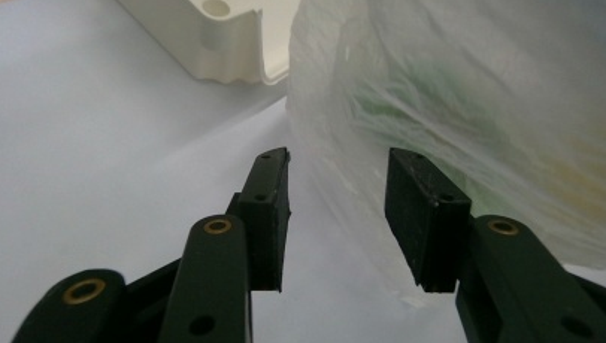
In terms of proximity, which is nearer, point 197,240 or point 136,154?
point 197,240

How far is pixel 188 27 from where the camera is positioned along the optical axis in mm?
205

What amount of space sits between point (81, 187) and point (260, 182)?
6.71 inches

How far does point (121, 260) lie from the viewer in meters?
0.19

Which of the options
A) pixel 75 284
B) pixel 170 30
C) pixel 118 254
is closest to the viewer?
pixel 75 284

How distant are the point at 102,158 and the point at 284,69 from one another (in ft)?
0.47

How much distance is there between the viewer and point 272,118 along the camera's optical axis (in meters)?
0.26

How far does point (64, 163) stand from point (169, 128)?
0.07m

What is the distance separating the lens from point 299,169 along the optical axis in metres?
0.25

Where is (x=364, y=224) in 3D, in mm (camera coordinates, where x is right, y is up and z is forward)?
(45, -38, 233)

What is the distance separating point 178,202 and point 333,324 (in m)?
0.13

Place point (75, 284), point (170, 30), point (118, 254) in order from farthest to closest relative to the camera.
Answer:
point (170, 30) > point (118, 254) > point (75, 284)

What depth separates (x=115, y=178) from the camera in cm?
20.9

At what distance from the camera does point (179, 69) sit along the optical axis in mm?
258

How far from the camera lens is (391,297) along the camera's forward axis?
222 millimetres

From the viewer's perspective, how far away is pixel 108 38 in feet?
0.83

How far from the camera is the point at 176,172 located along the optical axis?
22.3cm

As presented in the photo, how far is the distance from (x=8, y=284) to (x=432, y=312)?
0.834 feet

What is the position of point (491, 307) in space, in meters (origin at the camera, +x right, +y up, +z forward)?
(0.042, -0.030, 0.071)

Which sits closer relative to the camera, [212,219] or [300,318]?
[212,219]

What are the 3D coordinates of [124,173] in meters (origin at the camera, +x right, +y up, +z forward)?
(-0.117, -0.001, 0.212)

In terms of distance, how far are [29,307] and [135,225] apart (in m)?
0.06
